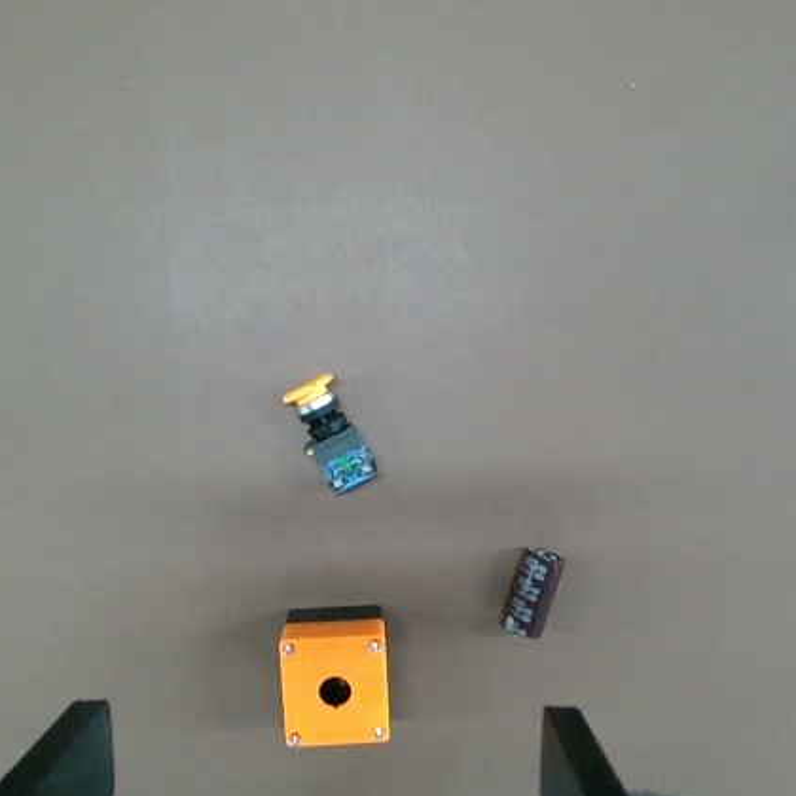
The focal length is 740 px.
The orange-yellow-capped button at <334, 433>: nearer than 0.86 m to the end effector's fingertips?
Yes
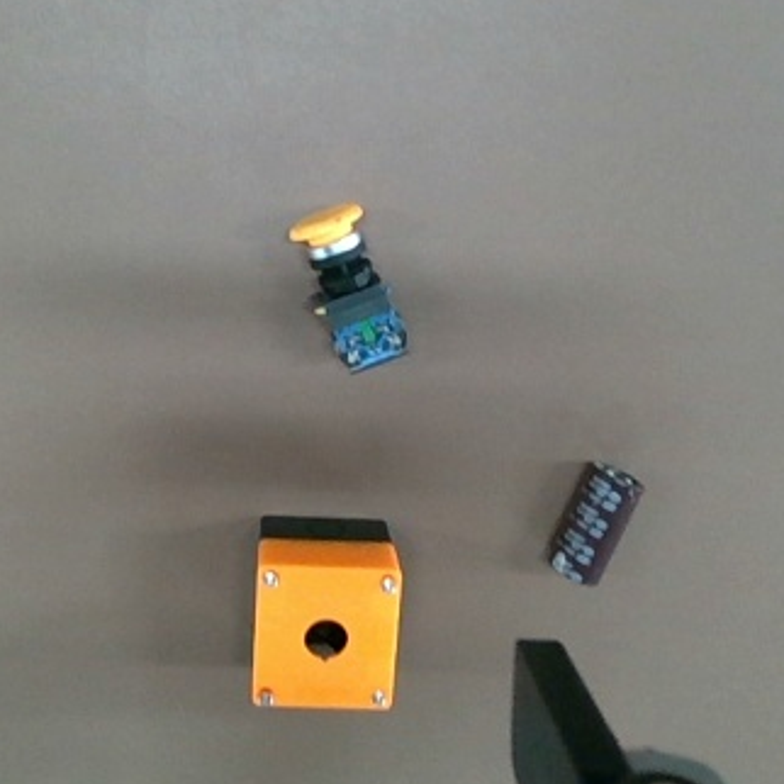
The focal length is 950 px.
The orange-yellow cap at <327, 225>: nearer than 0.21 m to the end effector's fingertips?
No
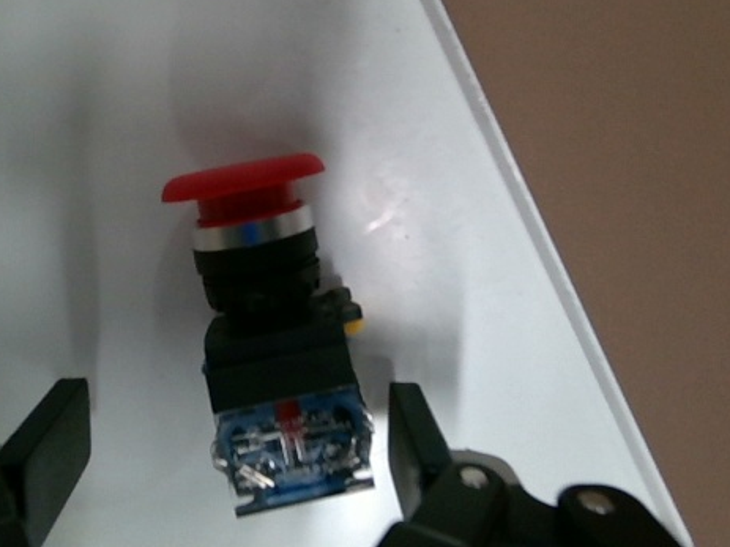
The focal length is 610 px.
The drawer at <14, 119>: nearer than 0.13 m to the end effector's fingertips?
Yes
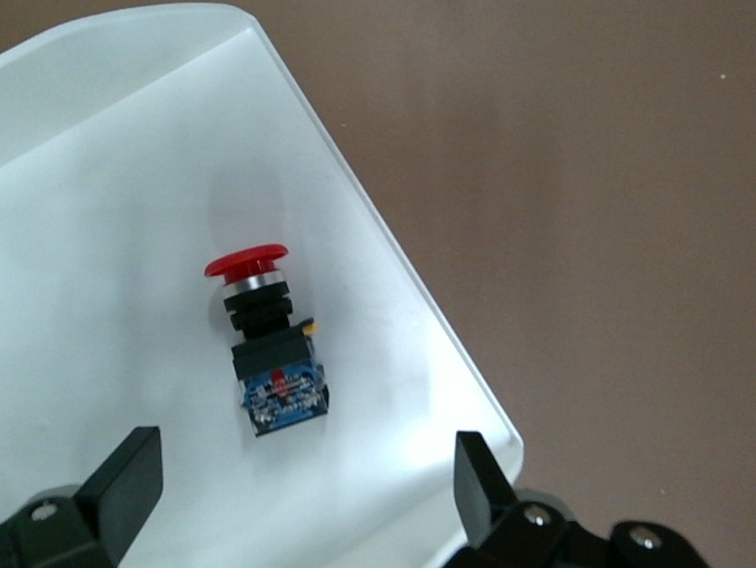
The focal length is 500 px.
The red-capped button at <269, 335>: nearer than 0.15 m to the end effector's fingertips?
Yes
